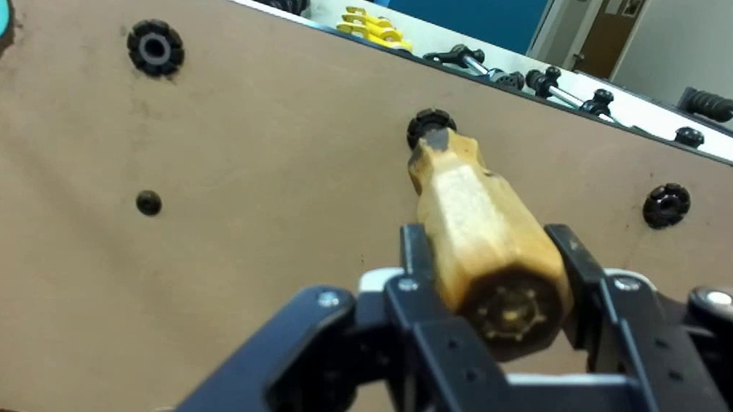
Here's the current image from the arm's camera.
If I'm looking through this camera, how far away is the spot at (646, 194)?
302 mm
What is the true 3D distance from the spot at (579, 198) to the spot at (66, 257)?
297 mm
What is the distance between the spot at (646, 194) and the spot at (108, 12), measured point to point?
301 mm
